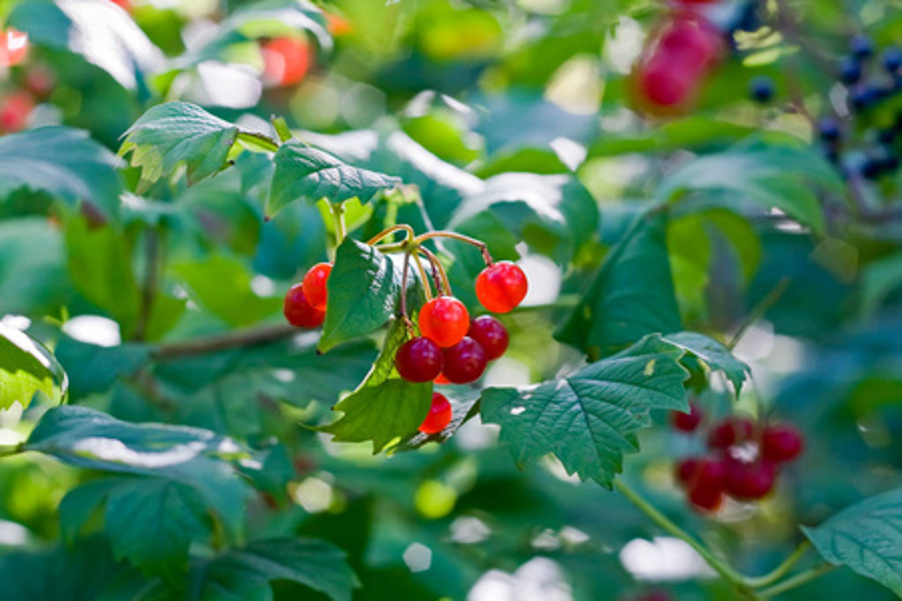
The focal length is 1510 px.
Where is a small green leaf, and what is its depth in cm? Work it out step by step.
Location: (590, 409)
Edges: (502, 441), (686, 375)
Apparent span = √((686 - 502)² + (441 - 375)²) = 195 px
Actual span ≈ 3.4 cm
Depth = focal length × actual span / apparent span = 1510 × 3.4 / 195 = 26.3 cm
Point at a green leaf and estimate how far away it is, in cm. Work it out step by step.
Location: (149, 453)
Edges: (39, 423), (245, 485)
Apparent span = √((245 - 39)² + (485 - 423)²) = 215 px
Actual span ≈ 4.0 cm
Depth = focal length × actual span / apparent span = 1510 × 4.0 / 215 = 28.1 cm
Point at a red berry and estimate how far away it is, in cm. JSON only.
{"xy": [502, 287], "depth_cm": 26.6}
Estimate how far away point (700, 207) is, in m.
0.384
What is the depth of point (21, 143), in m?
0.302
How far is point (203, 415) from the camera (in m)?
0.332
